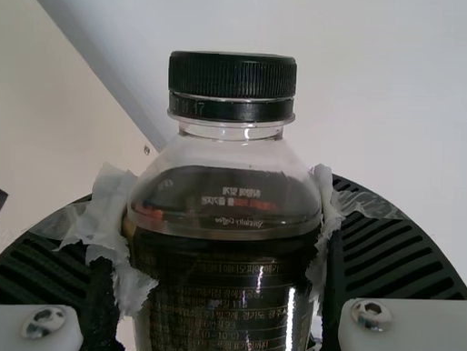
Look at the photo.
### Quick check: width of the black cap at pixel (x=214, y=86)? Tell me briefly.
I'd estimate 17mm.

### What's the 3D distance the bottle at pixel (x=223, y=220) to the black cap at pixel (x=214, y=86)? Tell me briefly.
My estimate is 35mm.

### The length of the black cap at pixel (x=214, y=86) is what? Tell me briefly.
I make the black cap at pixel (x=214, y=86) about 36mm.

